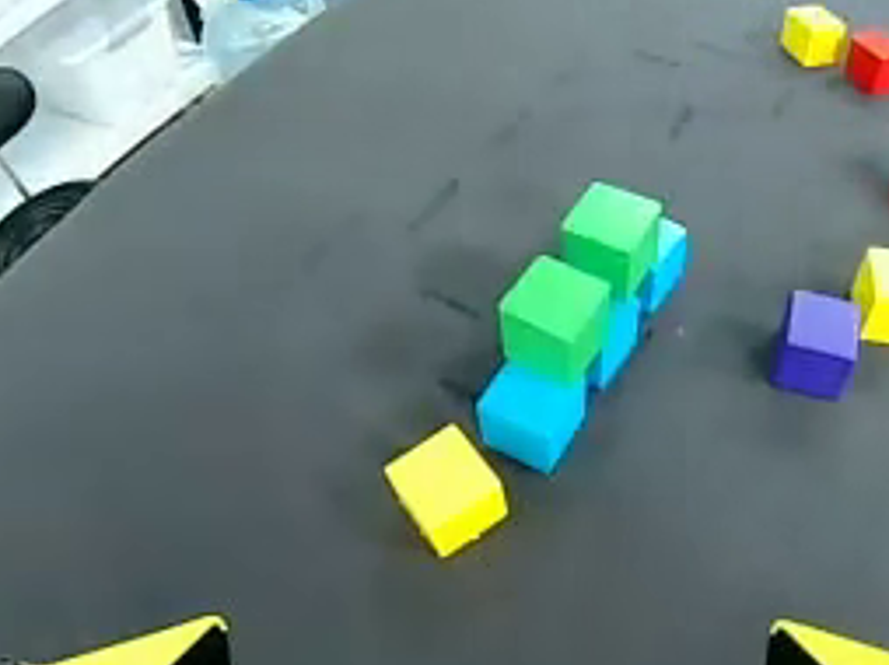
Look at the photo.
Checking: how far is the yellow cube seen at [449, 488] from my camera right now?
A. 0.249 meters
B. 0.489 meters
A. 0.249 meters
Can you estimate how far the blue cube seen at [526, 414] is from the purple cube seen at [817, 355]?
A. 0.390 meters
B. 0.174 meters
C. 0.116 meters
D. 0.261 meters
C. 0.116 meters
Let's figure out how wide the yellow cube seen at [449, 488] is.
A. 0.020 meters
B. 0.031 meters
B. 0.031 meters
